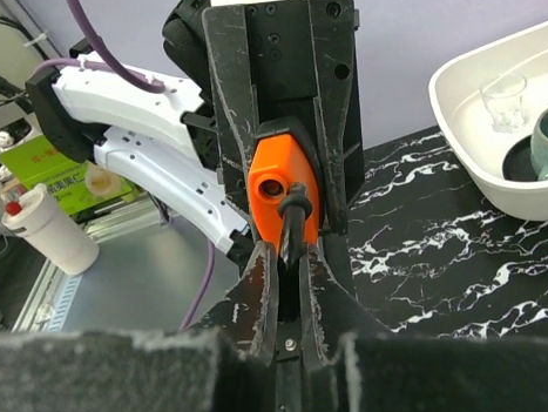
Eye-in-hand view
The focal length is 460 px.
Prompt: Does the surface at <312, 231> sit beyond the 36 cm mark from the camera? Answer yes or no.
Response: No.

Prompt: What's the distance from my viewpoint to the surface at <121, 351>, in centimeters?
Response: 3.5 cm.

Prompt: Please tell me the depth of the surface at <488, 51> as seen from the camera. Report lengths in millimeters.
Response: 686 mm.

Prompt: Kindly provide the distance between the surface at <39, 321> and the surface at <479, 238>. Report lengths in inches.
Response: 29.2 in.

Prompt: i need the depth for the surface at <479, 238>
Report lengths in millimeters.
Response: 570 mm.

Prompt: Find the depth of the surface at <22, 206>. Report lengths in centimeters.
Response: 80.6 cm.

